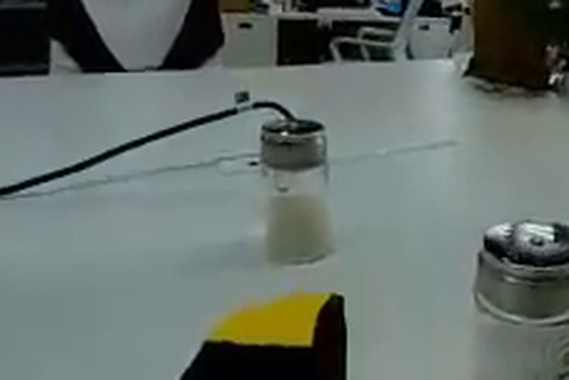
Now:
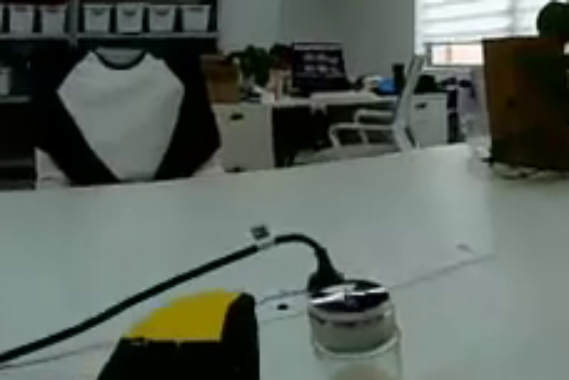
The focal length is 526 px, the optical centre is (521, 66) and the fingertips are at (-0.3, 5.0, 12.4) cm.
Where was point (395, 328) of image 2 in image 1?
[325, 158]
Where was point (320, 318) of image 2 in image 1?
[265, 139]
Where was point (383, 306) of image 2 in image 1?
[316, 133]
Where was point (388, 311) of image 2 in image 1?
[320, 139]
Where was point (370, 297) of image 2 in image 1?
[309, 127]
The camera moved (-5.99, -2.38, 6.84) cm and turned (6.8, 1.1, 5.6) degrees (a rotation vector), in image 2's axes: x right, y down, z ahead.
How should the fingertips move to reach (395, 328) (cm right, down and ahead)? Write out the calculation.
Match in image 1: (325, 158)
Lens distortion: too large to triangulate
Depth by eye ≈ 23.4 cm
Right of the camera ≈ -6.3 cm
Down from the camera ≈ 13.0 cm
From the fingertips = (right, down, depth) - fingertips = (-6.3, 13.0, 23.4) - (-0.3, 5.0, 12.4) = (-6.0, 8.0, 11.0) cm
If I closed now, would that point be between the fingertips? no
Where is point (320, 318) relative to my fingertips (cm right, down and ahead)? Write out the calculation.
Match in image 1: (265, 139)
Lens distortion: too large to triangulate
Depth by eye ≈ 21.5 cm
Right of the camera ≈ -9.5 cm
Down from the camera ≈ 11.9 cm
From the fingertips = (right, down, depth) - fingertips = (-9.5, 11.9, 21.5) - (-0.3, 5.0, 12.4) = (-9.2, 6.9, 9.1) cm
If I closed now, would that point be between the fingertips? no
